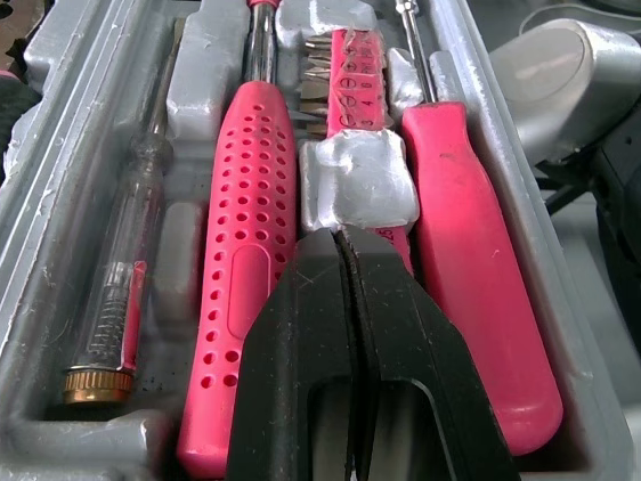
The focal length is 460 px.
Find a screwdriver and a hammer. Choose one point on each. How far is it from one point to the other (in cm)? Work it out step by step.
Screwdriver: pixel (476, 252), depth ≈ 10.5 cm
Hammer: pixel (249, 231), depth ≈ 10.4 cm
Difference across the image ≈ 5.3 cm
Depth difference = 10.5 - 10.4 = 0.1 cm
Straight-line distance = √(difference across the image² + depth difference²) = √(5.3² + 0.1²) = 5.3 cm
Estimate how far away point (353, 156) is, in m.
0.124
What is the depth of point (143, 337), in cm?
9.8
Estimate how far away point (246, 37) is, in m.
0.154
